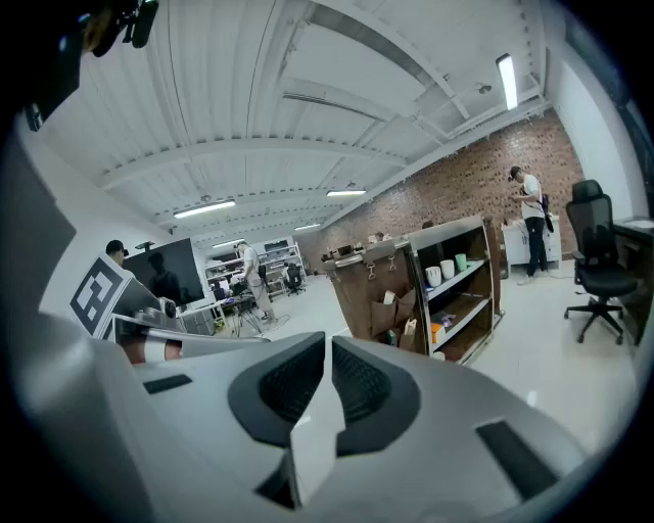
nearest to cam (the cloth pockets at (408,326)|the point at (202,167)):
the cloth pockets at (408,326)
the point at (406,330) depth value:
58.1 centimeters
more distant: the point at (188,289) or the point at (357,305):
the point at (188,289)
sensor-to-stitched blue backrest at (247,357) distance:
stitched blue backrest not visible
